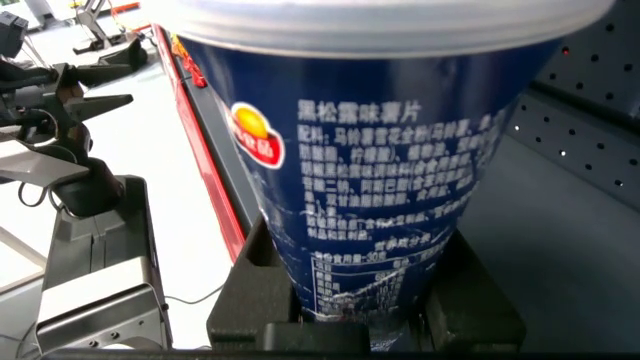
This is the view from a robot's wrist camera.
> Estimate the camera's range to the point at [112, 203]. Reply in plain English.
The distance from the camera to the point at [112, 203] comes out to 539 mm.
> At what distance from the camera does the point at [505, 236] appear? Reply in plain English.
In camera coordinates, the point at [505, 236] has a depth of 275 mm.
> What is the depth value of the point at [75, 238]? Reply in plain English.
The distance from the camera to the point at [75, 238] comes out to 508 mm.
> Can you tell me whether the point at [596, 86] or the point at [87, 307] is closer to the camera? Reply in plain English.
Comparing the point at [596, 86] and the point at [87, 307], the smaller distance from the camera belongs to the point at [596, 86].
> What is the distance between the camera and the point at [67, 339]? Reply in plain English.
Along the camera's viewing axis, the point at [67, 339] is 418 mm out.
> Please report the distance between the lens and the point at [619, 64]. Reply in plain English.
The point at [619, 64] appears at a camera distance of 263 mm.
